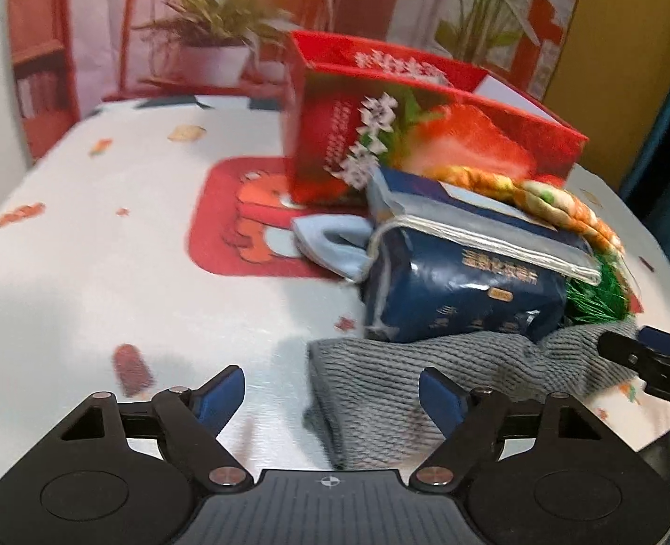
Q: How far is the dark blue tissue pack at pixel (460, 277) from where the picture was taken?
A: 176mm
B: 256mm
A: A: 176mm
Q: How far is the orange floral pouch at pixel (559, 202) from where the picture was taken?
A: 988mm
B: 450mm
C: 2171mm
D: 205mm
A: D: 205mm
Q: How far is the red strawberry box at pixel (408, 131) from where the picture was taken?
A: 76mm
B: 277mm
C: 117mm
D: 180mm
A: B: 277mm
Q: How far is the grey knitted cloth at pixel (375, 395) from where the picture was taken?
A: 168mm
B: 363mm
A: A: 168mm
Q: How far is point (180, 182) from where the picture was taken?
A: 321mm
B: 130mm
C: 504mm
D: 205mm
A: A: 321mm
Q: How far is the white printed cover at pixel (102, 254) from where the picture was taken?
A: 97mm
B: 382mm
C: 153mm
D: 242mm
A: D: 242mm
Q: Which is the more faraway one, point (81, 344) or point (318, 112)?
A: point (81, 344)
B: point (318, 112)
A: B: point (318, 112)
Q: How far off is the dark blue tissue pack at pixel (460, 277) from the orange floral pouch at pixel (559, 202)?
A: 463mm
B: 52mm
C: 108mm
D: 223mm
A: C: 108mm
